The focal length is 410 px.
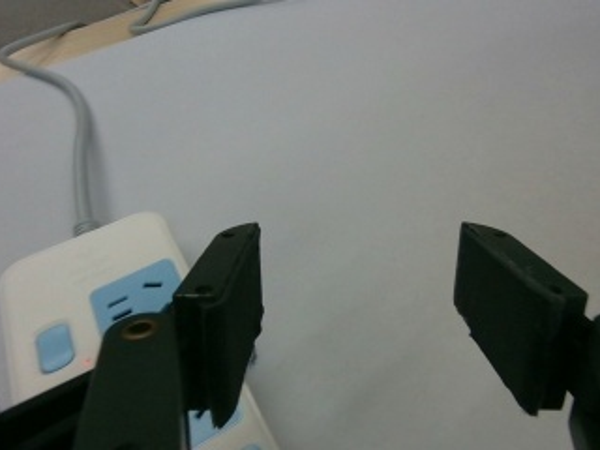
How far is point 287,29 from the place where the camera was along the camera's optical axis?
1.229 feet

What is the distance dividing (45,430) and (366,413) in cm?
12.5

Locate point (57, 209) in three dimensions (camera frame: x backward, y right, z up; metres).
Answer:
(-0.236, -0.137, 0.009)

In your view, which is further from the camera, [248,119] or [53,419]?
[248,119]

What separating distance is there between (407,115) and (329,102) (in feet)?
0.192

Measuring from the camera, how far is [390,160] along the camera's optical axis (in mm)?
258

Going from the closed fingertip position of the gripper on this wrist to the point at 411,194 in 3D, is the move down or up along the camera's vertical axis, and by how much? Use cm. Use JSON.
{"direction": "up", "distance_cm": 2.5}

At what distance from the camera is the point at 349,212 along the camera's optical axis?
0.755ft

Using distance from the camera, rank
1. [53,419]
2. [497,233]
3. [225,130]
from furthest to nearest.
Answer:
[225,130] > [497,233] > [53,419]

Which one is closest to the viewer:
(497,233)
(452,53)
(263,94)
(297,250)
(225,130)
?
(497,233)

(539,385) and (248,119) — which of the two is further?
(248,119)

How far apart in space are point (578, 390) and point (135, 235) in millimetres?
172

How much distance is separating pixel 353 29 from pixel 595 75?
8.34 inches

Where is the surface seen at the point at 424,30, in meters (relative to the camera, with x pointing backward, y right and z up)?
(-0.373, 0.117, 0.183)

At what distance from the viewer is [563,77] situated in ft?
1.054

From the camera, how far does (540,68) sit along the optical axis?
12.99 inches

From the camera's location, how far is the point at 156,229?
0.188 metres

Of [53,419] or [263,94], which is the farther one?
[263,94]

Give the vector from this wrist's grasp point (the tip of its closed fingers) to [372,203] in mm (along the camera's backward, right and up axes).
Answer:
(-123, 25, 19)

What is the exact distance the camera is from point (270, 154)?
0.861ft

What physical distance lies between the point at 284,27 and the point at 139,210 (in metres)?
0.240

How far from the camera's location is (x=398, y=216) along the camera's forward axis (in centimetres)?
22.8

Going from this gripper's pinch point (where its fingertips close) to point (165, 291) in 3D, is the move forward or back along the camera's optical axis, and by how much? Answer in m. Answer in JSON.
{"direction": "forward", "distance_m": 0.056}

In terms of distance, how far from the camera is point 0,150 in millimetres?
268

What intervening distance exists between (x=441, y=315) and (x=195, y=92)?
0.236 metres

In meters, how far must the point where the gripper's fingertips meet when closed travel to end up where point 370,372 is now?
0.085

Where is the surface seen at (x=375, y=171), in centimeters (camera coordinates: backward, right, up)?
(-25.1, 4.8, 3.3)
